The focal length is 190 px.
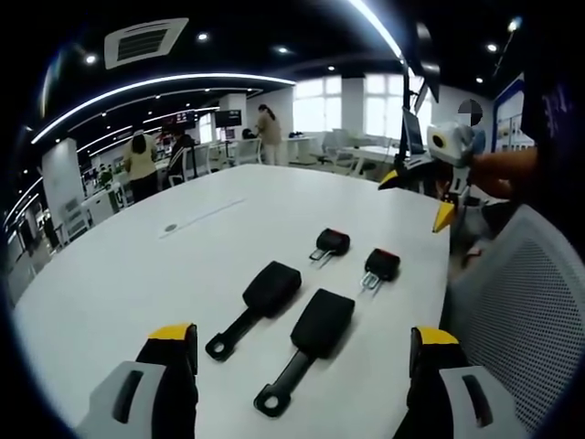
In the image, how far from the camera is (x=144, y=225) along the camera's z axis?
1.562 ft

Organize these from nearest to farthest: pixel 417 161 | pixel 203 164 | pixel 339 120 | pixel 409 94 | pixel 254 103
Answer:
pixel 417 161 < pixel 409 94 < pixel 203 164 < pixel 339 120 < pixel 254 103

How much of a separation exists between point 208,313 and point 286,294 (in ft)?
0.377

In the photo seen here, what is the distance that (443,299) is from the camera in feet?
0.741

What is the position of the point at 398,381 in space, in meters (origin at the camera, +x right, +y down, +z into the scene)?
(0.104, 0.158, 0.141)

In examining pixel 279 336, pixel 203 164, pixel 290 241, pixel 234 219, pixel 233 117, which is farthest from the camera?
pixel 233 117

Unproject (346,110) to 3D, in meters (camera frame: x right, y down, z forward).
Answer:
(1.018, -2.748, 3.601)

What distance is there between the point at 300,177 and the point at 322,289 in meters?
0.613

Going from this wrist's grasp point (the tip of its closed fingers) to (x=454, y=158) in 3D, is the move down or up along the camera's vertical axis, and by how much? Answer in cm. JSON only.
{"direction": "up", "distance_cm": 17.2}

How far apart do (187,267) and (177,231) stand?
173 mm

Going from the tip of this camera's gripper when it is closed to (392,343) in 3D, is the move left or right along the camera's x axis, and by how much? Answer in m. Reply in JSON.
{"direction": "right", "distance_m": 0.105}

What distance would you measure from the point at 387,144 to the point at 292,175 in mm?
3319

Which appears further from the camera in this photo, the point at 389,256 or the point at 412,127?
the point at 412,127

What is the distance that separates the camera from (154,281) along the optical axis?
27.8cm

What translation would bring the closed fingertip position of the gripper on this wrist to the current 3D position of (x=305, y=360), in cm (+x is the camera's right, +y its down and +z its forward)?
(0.1, 7.9, 6.1)

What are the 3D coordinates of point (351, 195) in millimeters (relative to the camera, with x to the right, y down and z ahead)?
(158, -120, 585)

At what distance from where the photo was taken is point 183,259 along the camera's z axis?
33.4 cm

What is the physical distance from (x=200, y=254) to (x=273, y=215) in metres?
0.206

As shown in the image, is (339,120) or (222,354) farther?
(339,120)

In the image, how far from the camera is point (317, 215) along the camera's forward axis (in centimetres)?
46.7

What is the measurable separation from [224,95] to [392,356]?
677.8cm

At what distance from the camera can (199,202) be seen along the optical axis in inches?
23.28

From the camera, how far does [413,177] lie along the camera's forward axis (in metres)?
0.279

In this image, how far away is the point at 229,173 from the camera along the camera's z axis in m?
0.930

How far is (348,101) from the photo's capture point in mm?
3478

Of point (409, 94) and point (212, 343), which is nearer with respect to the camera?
point (212, 343)

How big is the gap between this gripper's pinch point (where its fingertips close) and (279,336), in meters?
0.116
